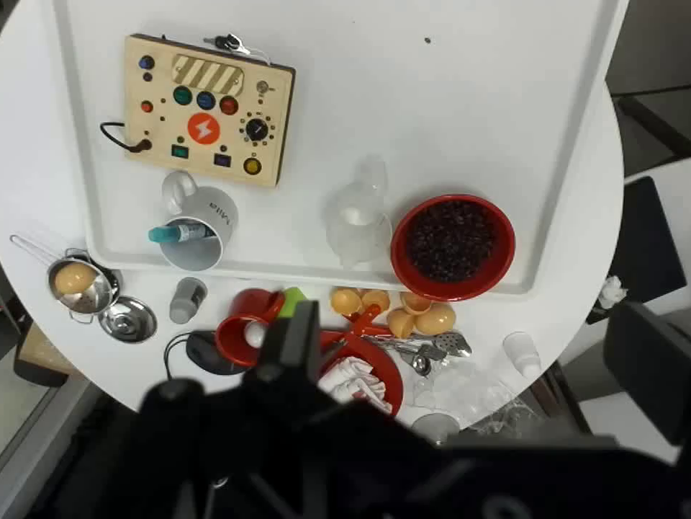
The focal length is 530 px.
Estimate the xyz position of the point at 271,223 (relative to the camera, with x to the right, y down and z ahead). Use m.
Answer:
(-0.103, -0.050, 0.739)

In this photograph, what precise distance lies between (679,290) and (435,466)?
1225 mm

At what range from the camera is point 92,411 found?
142.4 centimetres

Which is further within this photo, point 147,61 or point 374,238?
point 374,238

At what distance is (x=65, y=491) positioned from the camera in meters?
1.187

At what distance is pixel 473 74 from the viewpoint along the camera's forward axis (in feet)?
2.060

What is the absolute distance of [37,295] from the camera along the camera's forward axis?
82.6 centimetres

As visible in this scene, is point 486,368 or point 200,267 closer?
point 200,267

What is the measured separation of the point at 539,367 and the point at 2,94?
0.828 m

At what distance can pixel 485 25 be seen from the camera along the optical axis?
602mm

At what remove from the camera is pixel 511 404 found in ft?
2.907

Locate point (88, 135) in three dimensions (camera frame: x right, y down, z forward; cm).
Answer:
(-33.4, -16.2, 69.9)

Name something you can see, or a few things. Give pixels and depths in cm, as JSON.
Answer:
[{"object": "white tray", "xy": [331, 273], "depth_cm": 76.7}, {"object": "wooden control box", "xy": [209, 107], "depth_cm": 64.2}, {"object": "white mug", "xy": [199, 223], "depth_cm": 67.3}]

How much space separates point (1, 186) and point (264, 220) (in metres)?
0.364

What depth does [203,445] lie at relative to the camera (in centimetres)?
9.8

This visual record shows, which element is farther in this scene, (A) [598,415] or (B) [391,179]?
(A) [598,415]

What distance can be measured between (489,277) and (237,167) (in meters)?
0.360

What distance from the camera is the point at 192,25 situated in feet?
2.052
